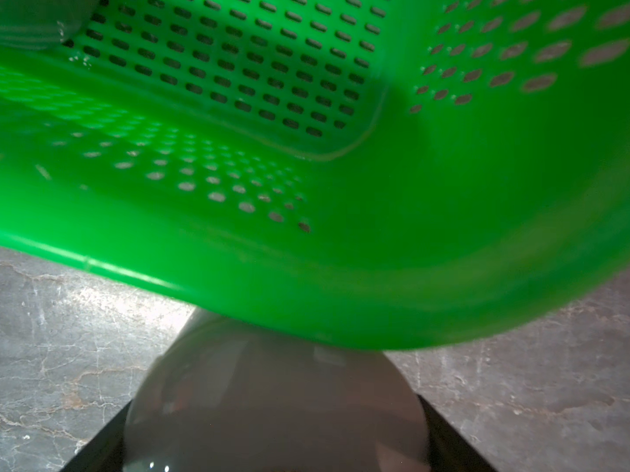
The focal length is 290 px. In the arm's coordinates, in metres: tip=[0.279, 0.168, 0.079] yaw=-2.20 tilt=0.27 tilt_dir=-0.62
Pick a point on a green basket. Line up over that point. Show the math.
Green basket: pixel (330, 164)
Going straight down, the gripper lands at: (273, 321)
Offset right in the image ~ 0.027 m
Offset up in the image ~ 0.077 m
Image right, in the arm's axes = (cos(yaw), sin(yaw)) = (cos(-2.20), sin(-2.20)) = (-0.589, -0.808)
Image up, in the arm's axes = (-sin(yaw), cos(yaw)) = (0.808, -0.589)
Move = offset right * image right + offset up * image up = 0.027 * (-0.589, -0.808) + 0.077 * (0.808, -0.589) = (0.046, -0.067) m
Target = tip + move = (0.279, 0.168) + (0.046, -0.067) = (0.325, 0.101) m
Distance to move = sqrt(0.046**2 + (-0.067)**2) = 0.081 m
Lined up to begin with (within 0.02 m)? 0.081 >= 0.02, so no
